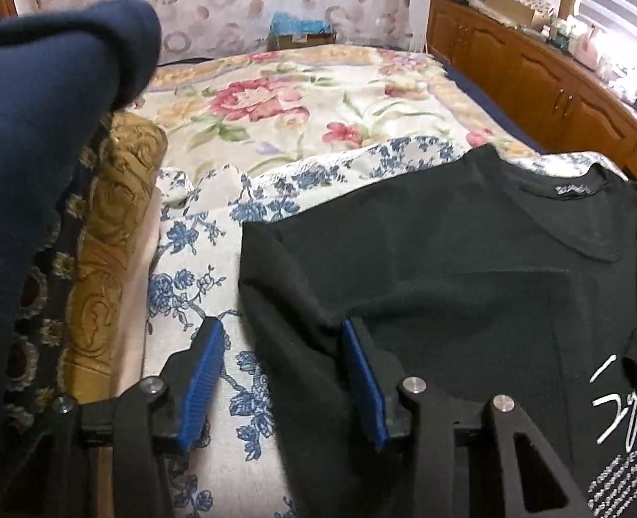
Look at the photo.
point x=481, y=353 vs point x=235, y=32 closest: point x=481, y=353
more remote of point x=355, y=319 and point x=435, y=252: point x=435, y=252
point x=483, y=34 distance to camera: 118.3 cm
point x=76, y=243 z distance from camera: 8.1 cm
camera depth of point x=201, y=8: 117.9 cm
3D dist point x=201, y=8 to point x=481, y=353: 186.4 cm
